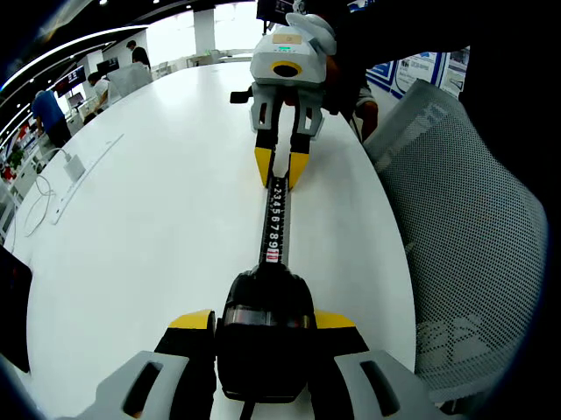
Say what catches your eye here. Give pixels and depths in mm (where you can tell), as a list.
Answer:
- black tape measure case (267, 327): 73 mm
- grey mesh chair (456, 227)

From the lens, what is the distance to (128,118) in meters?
0.438

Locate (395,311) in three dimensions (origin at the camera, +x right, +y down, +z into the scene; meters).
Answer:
(0.130, 0.092, 0.147)

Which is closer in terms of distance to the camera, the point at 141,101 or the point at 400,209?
the point at 400,209

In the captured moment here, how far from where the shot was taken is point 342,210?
0.720ft

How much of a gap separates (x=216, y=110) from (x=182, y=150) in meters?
0.189

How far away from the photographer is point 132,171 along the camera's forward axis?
0.837 ft

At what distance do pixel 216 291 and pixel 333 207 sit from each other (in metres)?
0.164

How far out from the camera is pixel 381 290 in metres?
0.161

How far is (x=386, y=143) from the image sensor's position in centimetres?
28.8

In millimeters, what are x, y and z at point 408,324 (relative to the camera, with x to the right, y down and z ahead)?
(147, 108, 137)

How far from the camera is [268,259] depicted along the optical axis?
17.1cm

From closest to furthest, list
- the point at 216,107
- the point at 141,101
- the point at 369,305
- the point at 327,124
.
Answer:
the point at 369,305 → the point at 327,124 → the point at 216,107 → the point at 141,101

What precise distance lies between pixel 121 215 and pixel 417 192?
0.432m

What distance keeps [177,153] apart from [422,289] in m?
0.425

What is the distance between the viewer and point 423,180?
20.5 centimetres

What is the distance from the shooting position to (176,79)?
0.818 metres

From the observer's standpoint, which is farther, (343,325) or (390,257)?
(390,257)
